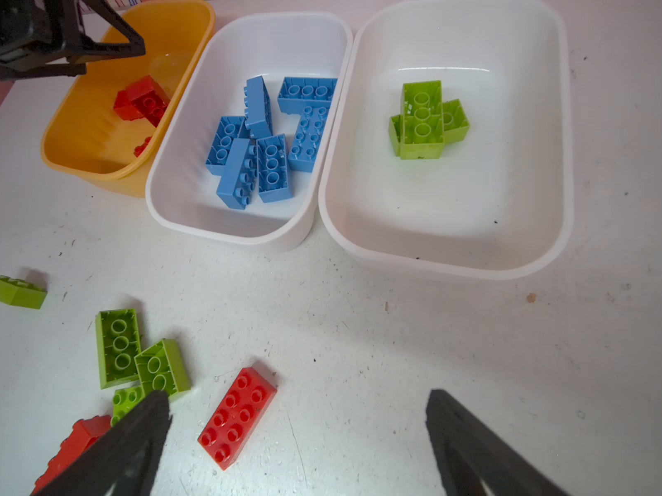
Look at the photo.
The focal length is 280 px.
Stitching this image onto the right end of a panorama, would the yellow tub seen at (90, 141) sit nearer the stitch line than the far edge?
yes
Because of the red lego seen at (148, 97), which side of the frame is the risky lane, left or right?
left
After exchanging the positions of the red plastic brick seen at (233, 420) and the red lego seen at (148, 97), would the camera see the red lego seen at (148, 97) as the more distant of the two?
no
If the items were listed from top to bottom as they appear in the image, would the red plastic brick seen at (233, 420) come after the red lego seen at (148, 97)?
yes
In normalised coordinates running from -1 at the right edge to +1 at the left edge, is the red lego seen at (148, 97)'s horizontal coordinate positive or negative?
positive
